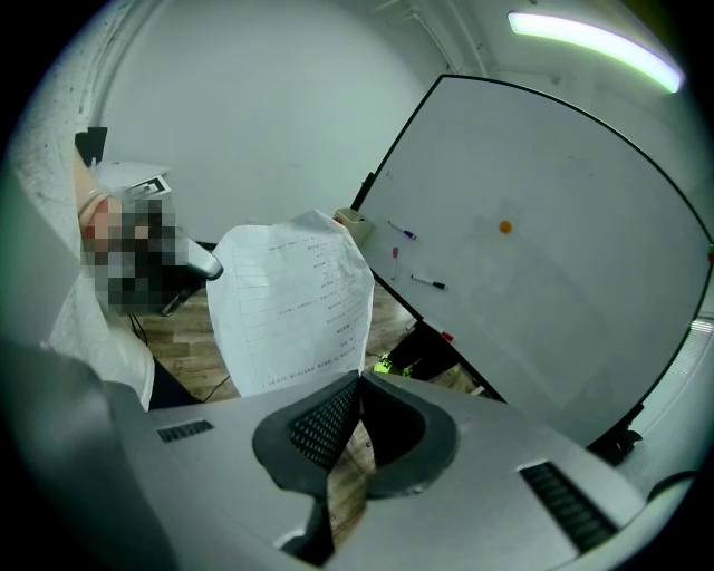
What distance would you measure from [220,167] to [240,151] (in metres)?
0.250

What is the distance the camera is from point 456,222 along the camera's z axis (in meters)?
0.426

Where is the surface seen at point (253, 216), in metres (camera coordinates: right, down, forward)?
(-1.155, -0.779, 1.613)

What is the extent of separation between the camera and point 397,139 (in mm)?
529

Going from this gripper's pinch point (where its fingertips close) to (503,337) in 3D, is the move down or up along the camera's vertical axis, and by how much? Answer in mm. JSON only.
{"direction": "down", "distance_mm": 78}

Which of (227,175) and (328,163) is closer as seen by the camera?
(227,175)

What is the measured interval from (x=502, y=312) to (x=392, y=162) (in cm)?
62.9

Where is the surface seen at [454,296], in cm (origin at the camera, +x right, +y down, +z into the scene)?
(27.2, 2.5, 44.0)

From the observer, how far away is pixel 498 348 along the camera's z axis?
14.14 inches

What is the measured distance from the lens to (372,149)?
1.695 m

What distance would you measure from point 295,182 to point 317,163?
1.043ft

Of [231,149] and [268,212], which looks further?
[268,212]

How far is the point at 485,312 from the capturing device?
0.384m

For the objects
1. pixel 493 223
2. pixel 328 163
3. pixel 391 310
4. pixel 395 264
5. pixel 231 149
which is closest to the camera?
pixel 493 223

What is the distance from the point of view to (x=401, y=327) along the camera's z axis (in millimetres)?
2328

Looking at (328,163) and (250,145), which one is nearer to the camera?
(250,145)

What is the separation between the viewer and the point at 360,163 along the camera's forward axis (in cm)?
176.3

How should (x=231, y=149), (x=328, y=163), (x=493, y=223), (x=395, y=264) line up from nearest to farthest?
(x=493, y=223), (x=395, y=264), (x=231, y=149), (x=328, y=163)

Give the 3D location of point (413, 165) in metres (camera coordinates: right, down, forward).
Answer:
(0.192, -0.426, 0.500)

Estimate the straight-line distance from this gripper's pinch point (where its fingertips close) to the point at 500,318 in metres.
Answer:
0.453

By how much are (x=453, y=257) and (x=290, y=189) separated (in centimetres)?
184.0

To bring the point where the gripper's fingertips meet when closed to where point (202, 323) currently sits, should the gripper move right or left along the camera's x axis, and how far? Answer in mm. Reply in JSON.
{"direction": "left", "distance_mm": 1148}

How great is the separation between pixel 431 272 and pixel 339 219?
0.362 metres

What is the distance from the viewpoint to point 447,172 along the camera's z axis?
0.429 meters

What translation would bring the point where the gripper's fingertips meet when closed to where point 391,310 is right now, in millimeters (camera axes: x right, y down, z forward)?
(523, 316, 2518)

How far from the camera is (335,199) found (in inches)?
76.28

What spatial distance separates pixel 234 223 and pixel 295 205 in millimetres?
706
